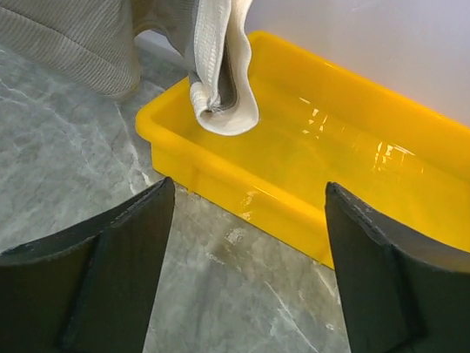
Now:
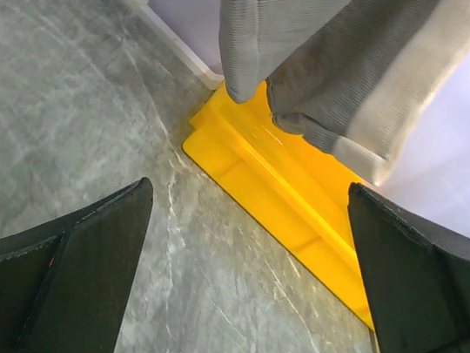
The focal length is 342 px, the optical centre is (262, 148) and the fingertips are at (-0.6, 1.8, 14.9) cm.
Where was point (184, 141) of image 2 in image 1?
[152, 160]
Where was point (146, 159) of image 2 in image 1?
[95, 193]
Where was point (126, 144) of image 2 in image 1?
[73, 183]
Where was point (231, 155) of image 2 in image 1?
[185, 163]
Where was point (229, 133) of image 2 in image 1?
[171, 142]
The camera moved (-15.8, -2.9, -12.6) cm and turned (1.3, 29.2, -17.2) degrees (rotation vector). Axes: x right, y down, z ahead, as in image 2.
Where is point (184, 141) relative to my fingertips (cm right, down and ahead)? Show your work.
Same point in image 1: (152, 160)
Lens distortion: small
Without the rotation = (152, 160) rotated by (-1.3, -29.2, 17.2) degrees = (-101, 94)
Parallax in x = -101 - 184 = -285 px
Pixels from centre = -101 - 262 = -363 px
Depth = (focal length * move right - pixels from centre * move ahead) / parallax = (342 * (-15.8) - (-363) * (-12.6)) / (-285) = (-5403.6 - 4573.8) / (-285) = -9977.4 / (-285) = 35.0 cm
Right of the camera = (x - centre x) * depth / focal length = (184 - 262) * 35.0 / 342 = -8.0 cm
Down from the camera = (y - centre y) * depth / focal length = (141 - 148) * 35.0 / 342 = -0.7 cm
Offset = (right, down, depth) - fingertips = (-8.0, -0.7, 35.0) - (-0.6, 1.8, 14.9) = (-7.4, -2.5, 20.1) cm
If I closed now, would that point be between the fingertips? no
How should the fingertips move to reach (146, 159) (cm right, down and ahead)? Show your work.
Same point in image 1: (95, 193)
Lens distortion: small
Without the rotation = (95, 193) rotated by (-1.3, -29.2, 17.2) degrees = (-242, 111)
Parallax in x = -242 - 146 = -388 px
Pixels from centre = -242 - 262 = -504 px
Depth = (focal length * move right - pixels from centre * move ahead) / parallax = (342 * (-15.8) - (-504) * (-12.6)) / (-388) = (-5403.6 - 6350.4) / (-388) = -11754 / (-388) = 30.3 cm
Right of the camera = (x - centre x) * depth / focal length = (146 - 262) * 30.3 / 342 = -10.3 cm
Down from the camera = (y - centre y) * depth / focal length = (159 - 148) * 30.3 / 342 = 1.0 cm
Offset = (right, down, depth) - fingertips = (-10.3, 1.0, 30.3) - (-0.6, 1.8, 14.9) = (-9.7, -0.8, 15.4) cm
If I closed now, would that point be between the fingertips? no
